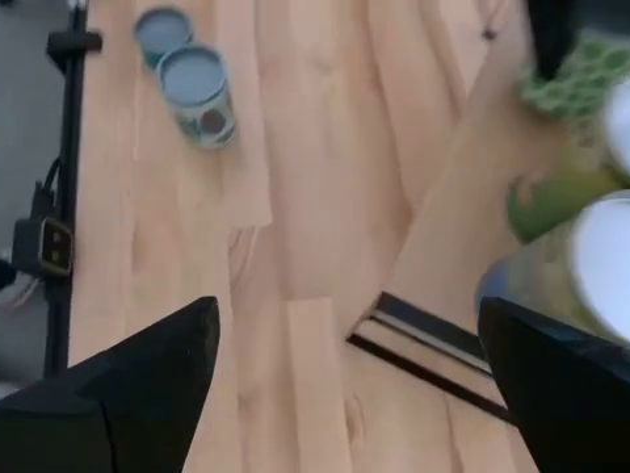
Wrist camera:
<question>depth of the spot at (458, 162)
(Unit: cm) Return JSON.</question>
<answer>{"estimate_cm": 29.2}</answer>
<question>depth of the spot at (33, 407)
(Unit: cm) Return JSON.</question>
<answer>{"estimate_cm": 5.5}</answer>
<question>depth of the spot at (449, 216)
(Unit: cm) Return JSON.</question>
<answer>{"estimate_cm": 27.8}</answer>
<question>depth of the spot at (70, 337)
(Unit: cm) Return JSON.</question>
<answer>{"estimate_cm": 38.4}</answer>
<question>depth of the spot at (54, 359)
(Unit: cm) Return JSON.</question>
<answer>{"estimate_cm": 37.7}</answer>
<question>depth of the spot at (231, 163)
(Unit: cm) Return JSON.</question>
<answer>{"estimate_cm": 44.9}</answer>
